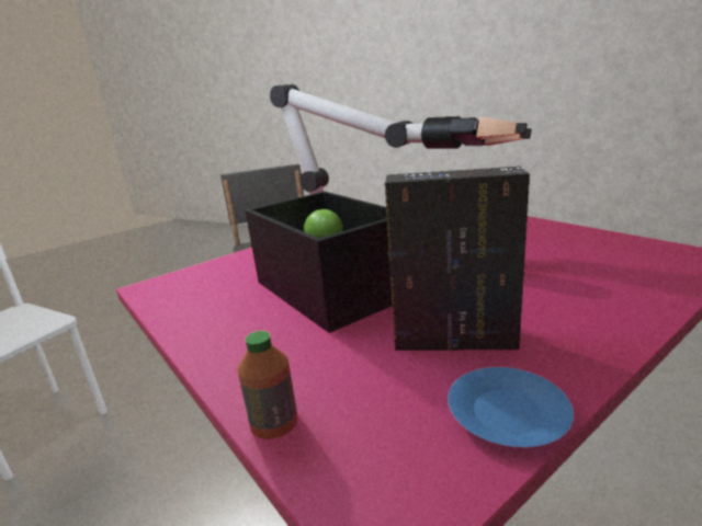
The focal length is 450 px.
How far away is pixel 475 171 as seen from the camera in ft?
2.037

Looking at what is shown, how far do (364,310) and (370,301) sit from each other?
19mm

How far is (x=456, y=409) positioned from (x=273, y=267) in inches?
19.08

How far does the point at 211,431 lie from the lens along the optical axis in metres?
1.778

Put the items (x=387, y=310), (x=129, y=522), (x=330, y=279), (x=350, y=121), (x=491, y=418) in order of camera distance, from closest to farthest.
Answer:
(x=491, y=418) → (x=330, y=279) → (x=387, y=310) → (x=350, y=121) → (x=129, y=522)

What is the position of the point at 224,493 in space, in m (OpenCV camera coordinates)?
(-0.423, 0.771, 1.494)

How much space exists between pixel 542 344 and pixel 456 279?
0.178 meters

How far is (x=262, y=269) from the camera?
3.143 feet

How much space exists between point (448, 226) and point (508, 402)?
24.3 centimetres

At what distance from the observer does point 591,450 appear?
152.0 cm

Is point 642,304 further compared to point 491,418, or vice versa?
point 642,304

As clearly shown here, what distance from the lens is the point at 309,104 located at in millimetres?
1116

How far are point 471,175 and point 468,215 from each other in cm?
5.3

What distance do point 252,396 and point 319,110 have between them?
2.588 ft

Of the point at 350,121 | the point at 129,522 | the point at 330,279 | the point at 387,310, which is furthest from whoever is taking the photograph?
the point at 129,522

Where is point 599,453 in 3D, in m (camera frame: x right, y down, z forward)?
(0.839, 0.642, 1.509)

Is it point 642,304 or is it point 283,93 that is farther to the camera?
point 283,93

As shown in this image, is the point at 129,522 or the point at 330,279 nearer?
the point at 330,279

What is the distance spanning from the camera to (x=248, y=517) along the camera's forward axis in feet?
4.596

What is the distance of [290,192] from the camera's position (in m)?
2.442

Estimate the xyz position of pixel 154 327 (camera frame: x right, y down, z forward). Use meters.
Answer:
(-0.377, 0.123, 0.856)

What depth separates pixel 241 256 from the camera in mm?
1177

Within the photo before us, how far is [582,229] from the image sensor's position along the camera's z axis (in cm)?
113.7
